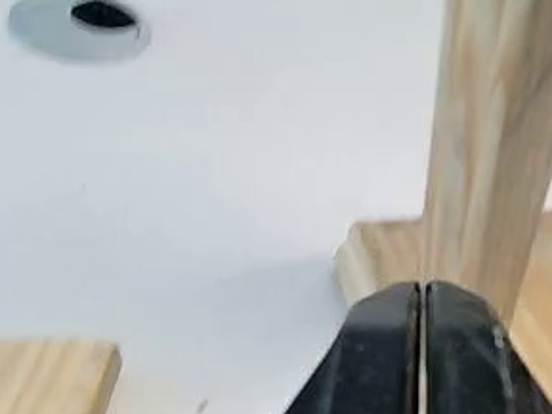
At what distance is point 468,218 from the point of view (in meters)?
0.114

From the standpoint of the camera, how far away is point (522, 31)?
0.317ft

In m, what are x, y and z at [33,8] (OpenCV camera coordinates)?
(-0.104, -0.088, 0.296)

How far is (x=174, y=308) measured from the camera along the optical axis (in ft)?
0.643

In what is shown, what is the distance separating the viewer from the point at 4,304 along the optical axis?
191 mm

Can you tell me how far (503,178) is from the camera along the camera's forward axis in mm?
108

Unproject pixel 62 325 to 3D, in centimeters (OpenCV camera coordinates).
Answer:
(-6.1, 3.6, 18.8)

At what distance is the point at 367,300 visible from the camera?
8.2 centimetres

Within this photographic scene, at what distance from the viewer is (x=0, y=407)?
0.160 metres

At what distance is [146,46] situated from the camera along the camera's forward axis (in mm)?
290

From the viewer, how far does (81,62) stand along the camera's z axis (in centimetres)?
27.6
